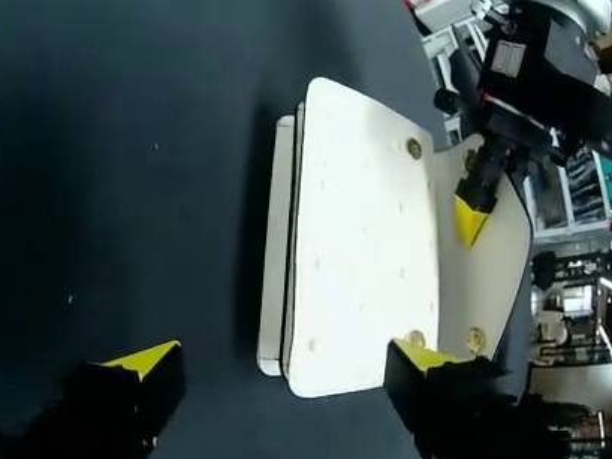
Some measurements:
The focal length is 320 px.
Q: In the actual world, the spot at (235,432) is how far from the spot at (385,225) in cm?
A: 17.5
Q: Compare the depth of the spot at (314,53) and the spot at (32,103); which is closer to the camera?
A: spot at (32,103)
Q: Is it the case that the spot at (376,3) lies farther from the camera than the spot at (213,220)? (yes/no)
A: Yes
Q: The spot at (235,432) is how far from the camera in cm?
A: 17.9
